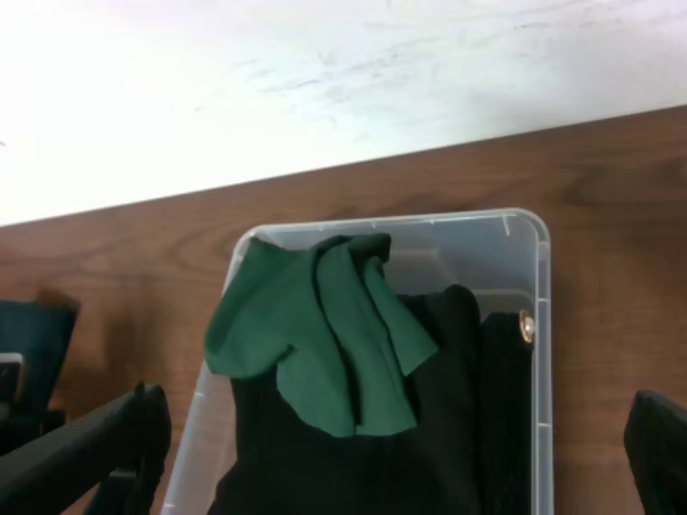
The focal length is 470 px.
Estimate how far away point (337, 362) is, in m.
0.310
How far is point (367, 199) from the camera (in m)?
0.572
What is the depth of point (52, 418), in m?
0.495
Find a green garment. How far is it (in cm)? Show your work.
Position in the image: (312, 316)
Endpoints: (320, 242), (320, 428)
Size in the image = 428 − 242 = 186 px
True size ≈ 13.8 cm
Depth = focal length × true size / size in the image = 470 × 13.8 / 186 = 34.9 cm
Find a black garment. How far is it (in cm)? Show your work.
Position in the image: (504, 392)
Endpoints: (480, 414), (530, 414)
Size in the image = 530 − 480 = 50 px
True size ≈ 3.3 cm
Depth = focal length × true size / size in the image = 470 × 3.3 / 50 = 31.0 cm
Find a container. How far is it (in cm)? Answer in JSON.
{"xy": [478, 249], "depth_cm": 39.5}
